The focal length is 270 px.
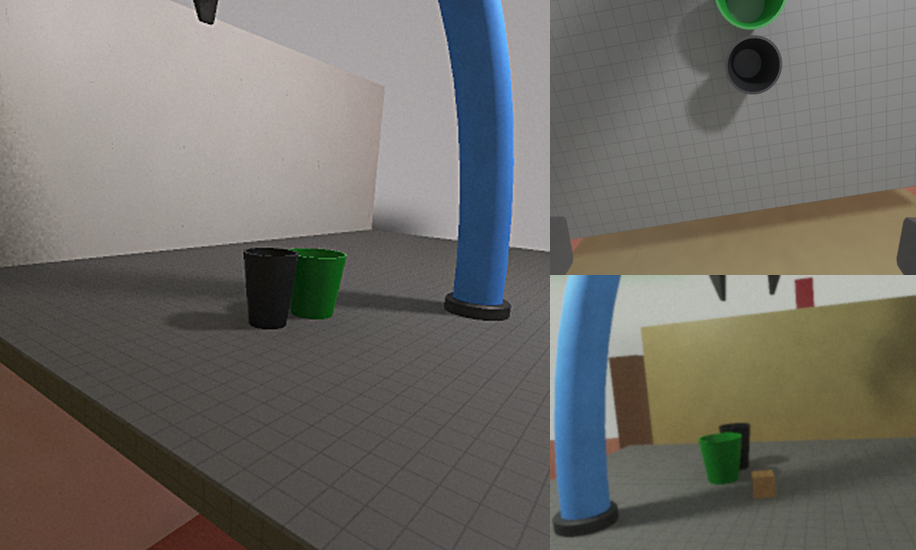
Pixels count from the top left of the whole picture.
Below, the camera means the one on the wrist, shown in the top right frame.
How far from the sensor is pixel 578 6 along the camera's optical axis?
0.383 meters

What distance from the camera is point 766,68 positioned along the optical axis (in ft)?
1.258

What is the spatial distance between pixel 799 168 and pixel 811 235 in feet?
0.935

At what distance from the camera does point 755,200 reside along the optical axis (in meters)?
0.479

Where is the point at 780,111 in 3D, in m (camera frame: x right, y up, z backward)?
(0.074, 0.040, -0.436)

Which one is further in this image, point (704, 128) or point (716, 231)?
point (716, 231)

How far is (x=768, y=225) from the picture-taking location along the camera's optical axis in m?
0.732

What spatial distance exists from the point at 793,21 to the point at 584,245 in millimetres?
800

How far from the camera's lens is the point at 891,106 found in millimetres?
439

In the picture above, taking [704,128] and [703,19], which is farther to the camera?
[704,128]

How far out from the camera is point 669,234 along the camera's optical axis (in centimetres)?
76.0

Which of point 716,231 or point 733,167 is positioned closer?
point 733,167

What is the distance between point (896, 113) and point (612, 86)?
445 millimetres

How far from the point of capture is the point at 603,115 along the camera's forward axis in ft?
1.404

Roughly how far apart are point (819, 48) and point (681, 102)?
0.222m

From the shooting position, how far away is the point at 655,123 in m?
0.435

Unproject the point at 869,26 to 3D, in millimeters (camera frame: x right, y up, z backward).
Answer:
(196, 160, -404)

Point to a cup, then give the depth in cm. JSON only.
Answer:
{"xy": [754, 64], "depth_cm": 41.0}
